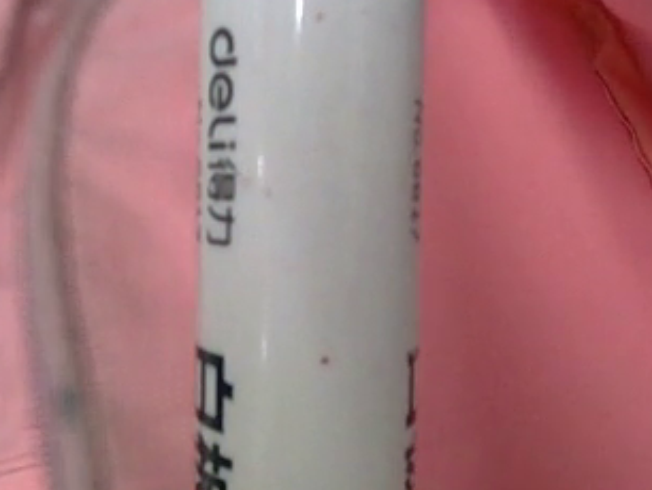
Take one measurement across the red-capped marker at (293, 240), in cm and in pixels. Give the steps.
Actual span ≈ 1.4 cm
Edges: (200, 239), (415, 242)
Span in the image = √((415 - 200)² + (242 - 239)²) = 215 px
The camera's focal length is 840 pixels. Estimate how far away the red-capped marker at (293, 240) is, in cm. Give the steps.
Distance from the camera = focal length · actual span / span in the image = 840 · 1.4 / 215 = 5.5 cm
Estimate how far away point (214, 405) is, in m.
0.06
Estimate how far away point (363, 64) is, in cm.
5.2
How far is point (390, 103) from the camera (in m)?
0.05
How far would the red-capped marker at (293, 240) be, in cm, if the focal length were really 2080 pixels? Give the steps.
Distance from the camera = focal length · actual span / span in the image = 2080 · 1.4 / 215 = 13.5 cm
